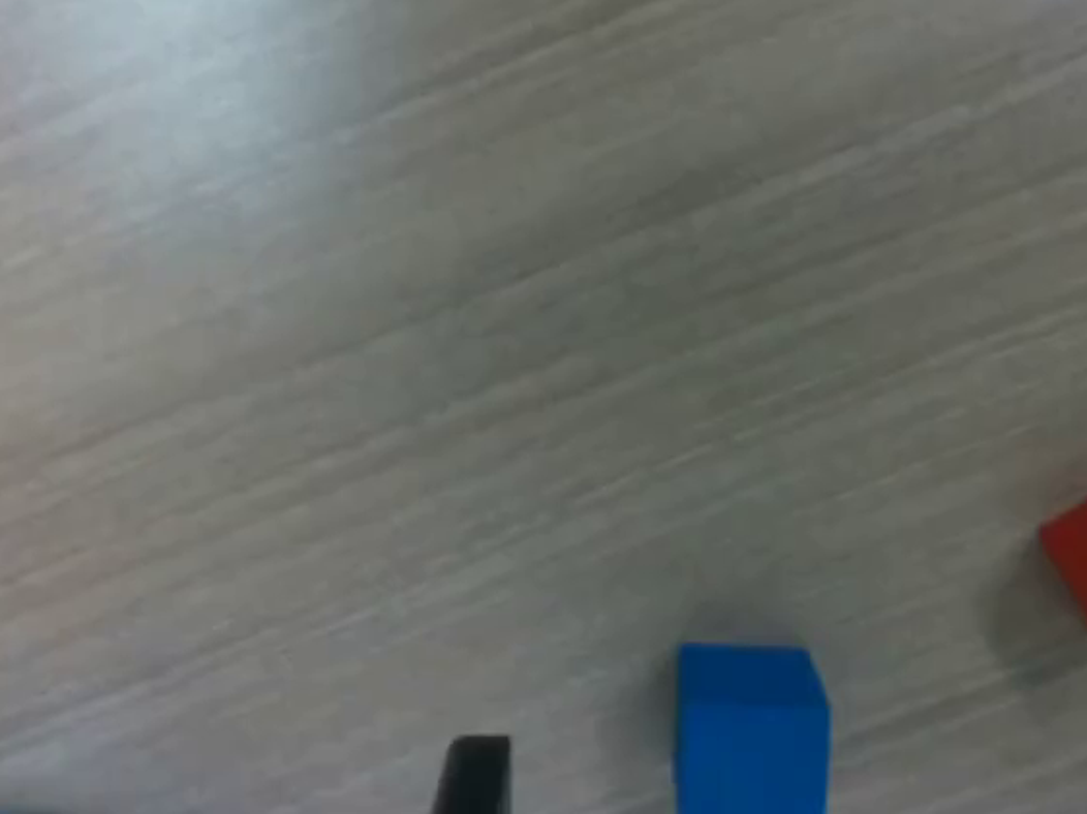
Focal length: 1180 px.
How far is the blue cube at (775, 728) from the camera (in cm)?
20.3
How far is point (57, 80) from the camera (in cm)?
21.2
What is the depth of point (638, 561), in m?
0.225
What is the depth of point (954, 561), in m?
0.225
